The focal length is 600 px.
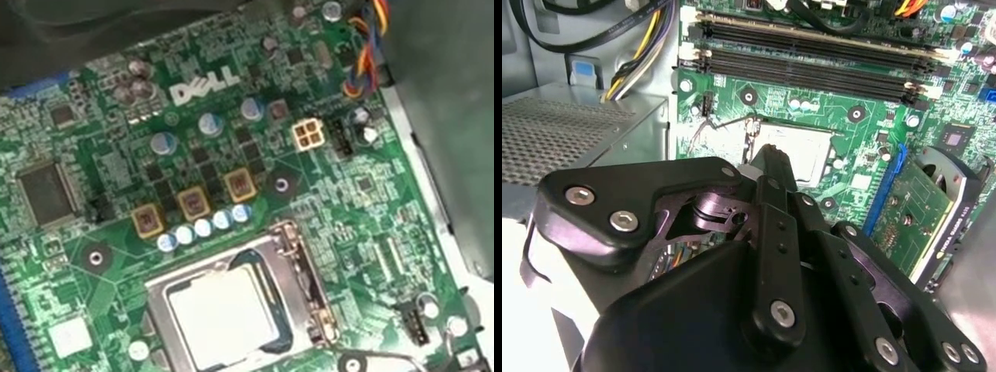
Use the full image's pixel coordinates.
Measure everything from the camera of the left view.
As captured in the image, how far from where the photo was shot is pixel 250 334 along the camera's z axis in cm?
22.5

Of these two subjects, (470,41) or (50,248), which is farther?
(50,248)

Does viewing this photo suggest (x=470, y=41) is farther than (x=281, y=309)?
No

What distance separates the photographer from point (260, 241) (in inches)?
8.89

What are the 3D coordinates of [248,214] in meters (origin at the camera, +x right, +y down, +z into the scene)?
(0.001, 0.011, 0.229)

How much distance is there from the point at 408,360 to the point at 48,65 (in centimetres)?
16.8

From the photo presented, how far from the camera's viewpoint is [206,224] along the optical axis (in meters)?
0.22

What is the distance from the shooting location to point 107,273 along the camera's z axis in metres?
0.23

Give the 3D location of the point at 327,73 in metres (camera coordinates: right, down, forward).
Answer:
(0.032, -0.044, 0.231)

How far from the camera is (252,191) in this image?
8.82 inches

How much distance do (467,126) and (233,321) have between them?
0.11 metres

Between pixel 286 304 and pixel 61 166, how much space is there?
3.92 inches

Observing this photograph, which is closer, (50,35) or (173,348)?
(50,35)

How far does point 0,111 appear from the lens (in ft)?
0.76

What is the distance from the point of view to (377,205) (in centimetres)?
23.1

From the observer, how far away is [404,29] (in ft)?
0.67

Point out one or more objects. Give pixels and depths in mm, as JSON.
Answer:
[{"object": "cpu", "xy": [224, 313], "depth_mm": 225}]
